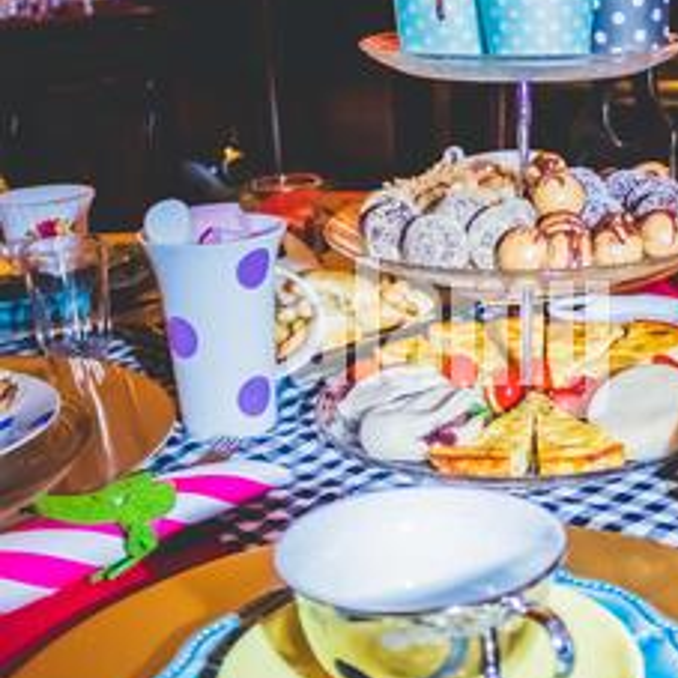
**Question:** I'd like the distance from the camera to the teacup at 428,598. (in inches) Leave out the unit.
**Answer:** 33

